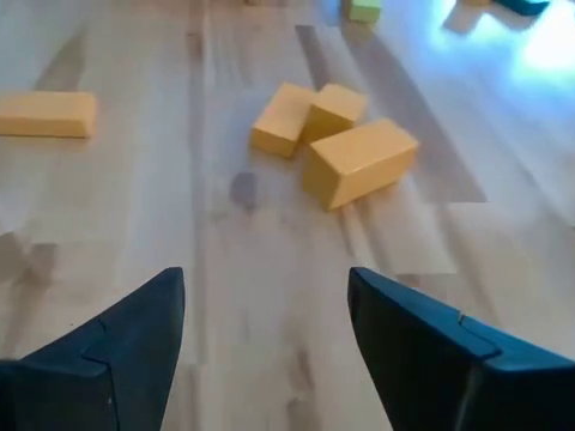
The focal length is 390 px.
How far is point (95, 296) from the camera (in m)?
0.183
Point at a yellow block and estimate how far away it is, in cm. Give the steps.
Pixel: (361, 159)
Edge pixels: (303, 184), (411, 136)
Size in the image = √((411 − 303)² + (184 − 136)²) = 118 px
True size ≈ 6.9 cm
Distance from the camera = focal length × true size / size in the image = 390 × 6.9 / 118 = 22.8 cm
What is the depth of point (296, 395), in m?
0.161
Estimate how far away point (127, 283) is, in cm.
18.8
